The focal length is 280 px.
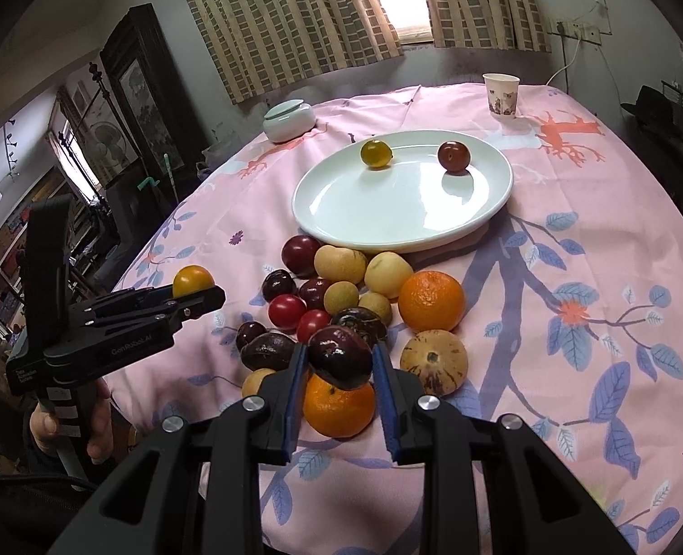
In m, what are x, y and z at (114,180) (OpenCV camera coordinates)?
(-1.836, -0.788, 1.590)

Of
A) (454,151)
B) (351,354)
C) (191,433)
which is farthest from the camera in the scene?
(454,151)

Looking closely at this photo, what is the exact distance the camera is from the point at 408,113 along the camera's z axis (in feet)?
1.686

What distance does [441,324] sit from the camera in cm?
17.0

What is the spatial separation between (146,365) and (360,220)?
291 mm

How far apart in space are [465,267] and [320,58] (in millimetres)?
1195

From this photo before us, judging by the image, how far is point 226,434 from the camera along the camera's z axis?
0.058m

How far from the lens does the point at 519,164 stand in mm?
287

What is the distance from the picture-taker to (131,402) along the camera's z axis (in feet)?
0.673

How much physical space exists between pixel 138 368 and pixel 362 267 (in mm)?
273

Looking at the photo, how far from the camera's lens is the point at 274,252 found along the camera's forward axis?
318mm

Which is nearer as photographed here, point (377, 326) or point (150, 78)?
point (377, 326)

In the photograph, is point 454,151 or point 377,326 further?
point 454,151

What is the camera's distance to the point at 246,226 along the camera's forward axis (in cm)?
38.7

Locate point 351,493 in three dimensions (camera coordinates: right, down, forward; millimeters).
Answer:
(5, 113, 114)

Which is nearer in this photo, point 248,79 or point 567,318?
point 567,318

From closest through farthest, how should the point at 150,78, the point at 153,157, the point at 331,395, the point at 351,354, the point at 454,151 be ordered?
the point at 351,354 → the point at 331,395 → the point at 454,151 → the point at 150,78 → the point at 153,157

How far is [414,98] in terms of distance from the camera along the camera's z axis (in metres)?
0.567

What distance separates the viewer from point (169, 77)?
1.115m

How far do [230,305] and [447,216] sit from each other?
243mm

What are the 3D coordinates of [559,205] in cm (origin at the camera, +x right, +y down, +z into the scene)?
(22.8, -7.7, 21.9)

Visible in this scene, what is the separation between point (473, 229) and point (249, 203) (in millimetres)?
353
